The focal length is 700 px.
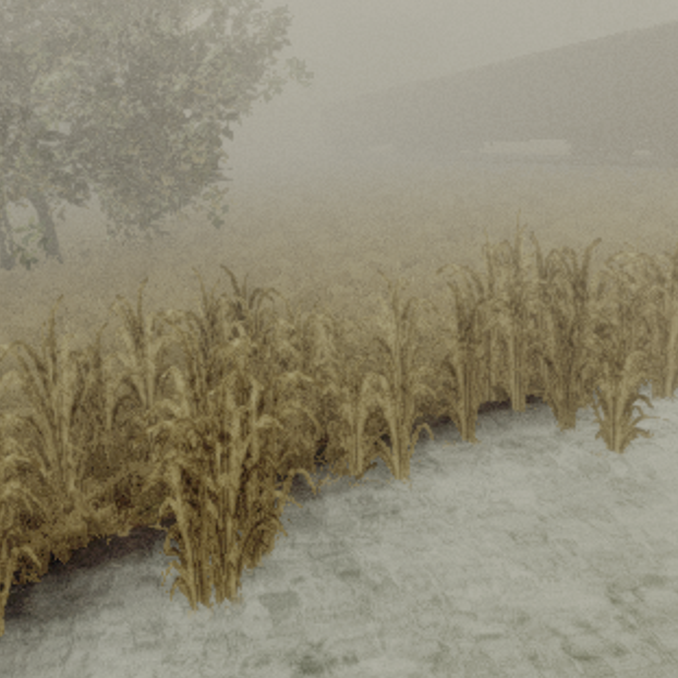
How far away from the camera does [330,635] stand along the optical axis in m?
5.65

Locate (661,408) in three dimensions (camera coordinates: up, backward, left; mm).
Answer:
(-674, -8749, -3556)

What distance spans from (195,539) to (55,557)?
5.55ft

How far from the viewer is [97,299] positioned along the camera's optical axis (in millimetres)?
14949

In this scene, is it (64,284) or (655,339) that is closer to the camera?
(655,339)

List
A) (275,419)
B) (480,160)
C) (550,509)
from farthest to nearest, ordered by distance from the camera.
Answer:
(480,160)
(550,509)
(275,419)

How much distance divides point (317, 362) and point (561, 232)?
9900 mm

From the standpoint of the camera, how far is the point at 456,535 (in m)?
6.69

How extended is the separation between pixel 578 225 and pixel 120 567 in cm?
1467

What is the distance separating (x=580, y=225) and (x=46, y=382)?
47.3 feet

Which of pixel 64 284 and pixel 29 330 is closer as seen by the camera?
pixel 29 330

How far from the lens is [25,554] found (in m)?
5.87

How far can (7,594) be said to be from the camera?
5.36 meters

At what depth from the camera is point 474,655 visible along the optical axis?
18.1ft

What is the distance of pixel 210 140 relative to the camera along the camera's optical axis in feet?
51.9

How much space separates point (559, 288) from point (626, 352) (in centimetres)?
98

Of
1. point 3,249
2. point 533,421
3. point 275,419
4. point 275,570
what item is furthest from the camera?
point 3,249

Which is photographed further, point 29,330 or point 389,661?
point 29,330

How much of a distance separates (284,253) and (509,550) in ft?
36.4

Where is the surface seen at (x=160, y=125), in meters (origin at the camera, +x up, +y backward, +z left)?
(4.88, -15.02, 4.10)

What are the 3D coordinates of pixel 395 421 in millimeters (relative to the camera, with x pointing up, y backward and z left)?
(-736, -7158, -498)

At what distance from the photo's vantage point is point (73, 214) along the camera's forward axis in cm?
3404

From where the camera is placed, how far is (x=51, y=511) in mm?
6181
